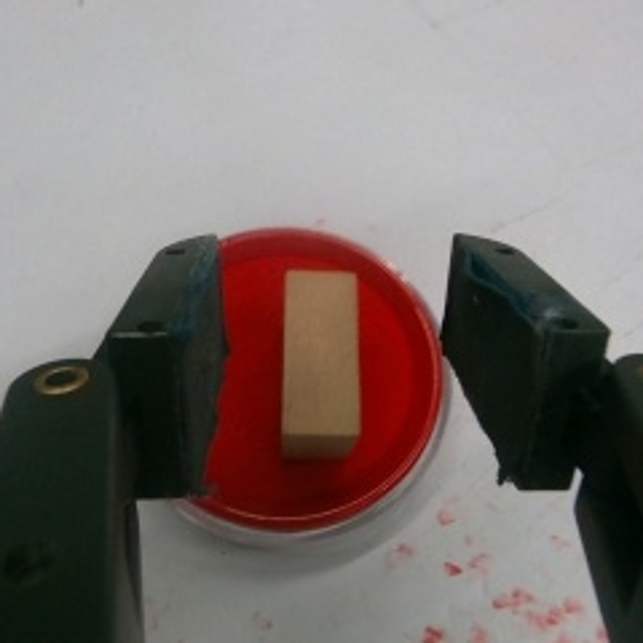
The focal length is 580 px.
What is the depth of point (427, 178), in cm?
18.4
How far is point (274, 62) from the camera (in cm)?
20.2
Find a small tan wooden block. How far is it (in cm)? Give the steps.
Pixel: (322, 363)
Endpoints: (282, 365), (357, 365)
Size in pixels = 357 − 282 = 75 px
True size ≈ 1.5 cm
Depth = focal length × true size / size in pixels = 580 × 1.5 / 75 = 11.6 cm
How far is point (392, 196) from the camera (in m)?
0.18
